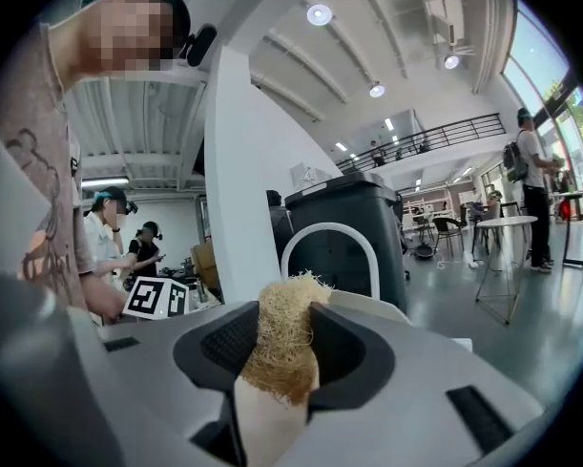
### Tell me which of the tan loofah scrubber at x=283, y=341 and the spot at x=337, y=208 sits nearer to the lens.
I'd say the tan loofah scrubber at x=283, y=341.

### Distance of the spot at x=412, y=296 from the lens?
The camera is 125.5 centimetres from the spot at x=412, y=296.

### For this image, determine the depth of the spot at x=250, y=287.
57.9 centimetres, roughly.

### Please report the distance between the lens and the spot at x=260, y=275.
61.8 centimetres from the camera.

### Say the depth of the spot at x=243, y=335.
It's roughly 8.3 centimetres from the lens.

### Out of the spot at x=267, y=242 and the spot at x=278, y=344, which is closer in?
The spot at x=278, y=344, it seems.

